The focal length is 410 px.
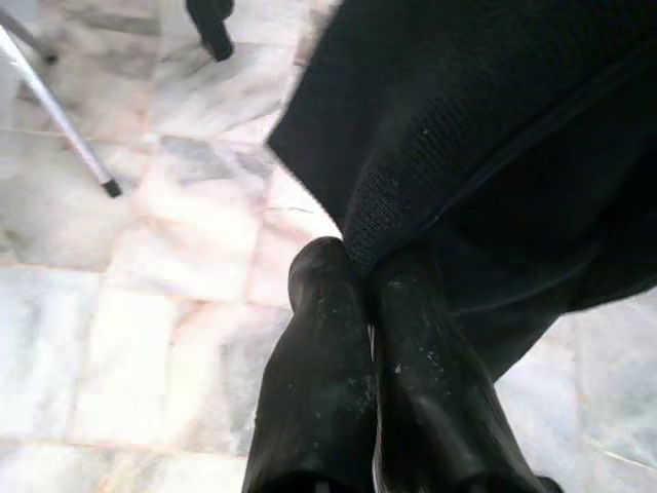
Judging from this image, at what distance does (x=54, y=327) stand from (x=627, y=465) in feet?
3.110

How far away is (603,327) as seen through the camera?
715 mm

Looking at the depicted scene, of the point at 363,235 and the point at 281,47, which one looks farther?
the point at 281,47

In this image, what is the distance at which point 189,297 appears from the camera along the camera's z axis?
0.727m

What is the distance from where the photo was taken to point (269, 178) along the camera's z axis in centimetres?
82.8

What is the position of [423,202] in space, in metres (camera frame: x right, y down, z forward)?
(0.016, -0.007, 0.070)

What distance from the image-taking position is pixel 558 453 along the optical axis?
0.622m

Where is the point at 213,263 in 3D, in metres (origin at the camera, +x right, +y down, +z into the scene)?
(-0.211, 0.031, 0.753)

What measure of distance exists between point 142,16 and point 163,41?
0.370ft

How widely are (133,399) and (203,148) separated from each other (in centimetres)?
49.1

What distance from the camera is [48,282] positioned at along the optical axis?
74.2cm

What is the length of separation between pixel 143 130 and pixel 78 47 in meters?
0.314

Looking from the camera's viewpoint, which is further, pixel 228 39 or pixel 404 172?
pixel 228 39

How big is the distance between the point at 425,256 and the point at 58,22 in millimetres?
1273

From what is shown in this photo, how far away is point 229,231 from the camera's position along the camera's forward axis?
0.780 meters

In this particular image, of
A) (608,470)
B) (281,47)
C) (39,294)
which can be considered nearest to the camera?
(608,470)

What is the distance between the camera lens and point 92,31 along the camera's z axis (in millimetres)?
989

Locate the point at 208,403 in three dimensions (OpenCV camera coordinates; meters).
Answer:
(-0.192, 0.251, 0.659)

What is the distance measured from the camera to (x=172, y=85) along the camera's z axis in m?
0.917

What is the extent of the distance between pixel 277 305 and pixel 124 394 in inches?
11.16

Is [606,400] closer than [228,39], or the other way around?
[606,400]

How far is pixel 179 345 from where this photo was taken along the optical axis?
0.692 m

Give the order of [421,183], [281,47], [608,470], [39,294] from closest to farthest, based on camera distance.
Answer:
[421,183]
[608,470]
[39,294]
[281,47]
